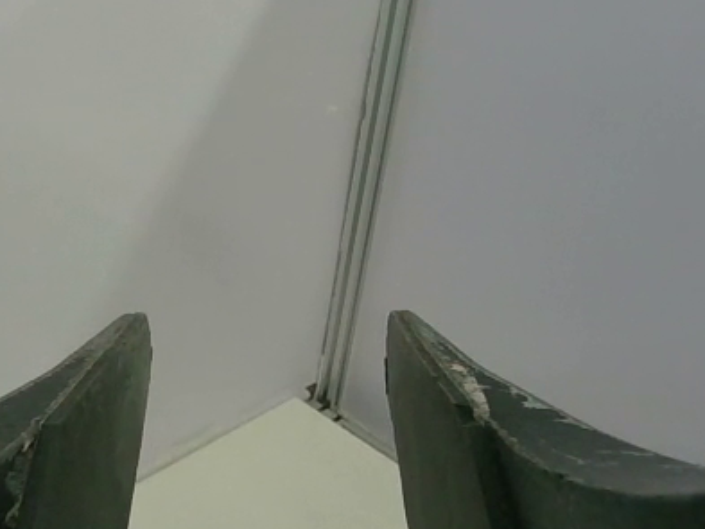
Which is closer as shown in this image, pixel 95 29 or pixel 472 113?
pixel 95 29

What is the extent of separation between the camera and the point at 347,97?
89.1cm

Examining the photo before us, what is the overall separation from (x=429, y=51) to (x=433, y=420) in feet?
2.67

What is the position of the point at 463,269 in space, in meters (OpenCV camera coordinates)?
(0.139, 0.006, 0.916)

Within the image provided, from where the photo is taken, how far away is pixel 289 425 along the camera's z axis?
995 mm

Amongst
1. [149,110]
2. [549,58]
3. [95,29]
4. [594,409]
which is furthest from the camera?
[594,409]

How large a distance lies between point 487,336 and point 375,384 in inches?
8.28

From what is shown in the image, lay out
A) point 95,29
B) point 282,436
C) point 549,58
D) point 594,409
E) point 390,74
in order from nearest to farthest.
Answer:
point 95,29, point 549,58, point 594,409, point 390,74, point 282,436

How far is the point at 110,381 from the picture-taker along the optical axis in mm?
109

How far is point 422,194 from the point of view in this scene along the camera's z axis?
0.92 metres

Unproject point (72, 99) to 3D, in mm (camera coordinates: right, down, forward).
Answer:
(-245, -144, 585)

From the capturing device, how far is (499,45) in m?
0.81

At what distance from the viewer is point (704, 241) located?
2.422 feet

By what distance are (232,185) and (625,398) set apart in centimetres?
50.5

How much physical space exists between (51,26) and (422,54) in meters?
0.47

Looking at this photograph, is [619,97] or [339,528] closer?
[619,97]

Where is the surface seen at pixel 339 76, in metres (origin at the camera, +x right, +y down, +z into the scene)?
(-0.017, -0.234, 0.865)

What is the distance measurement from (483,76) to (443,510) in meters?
0.78

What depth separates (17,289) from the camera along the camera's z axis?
61.2 cm

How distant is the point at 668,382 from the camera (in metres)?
0.80

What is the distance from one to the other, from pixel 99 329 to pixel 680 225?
607 mm

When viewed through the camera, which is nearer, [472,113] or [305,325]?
[472,113]

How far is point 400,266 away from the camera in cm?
97.4
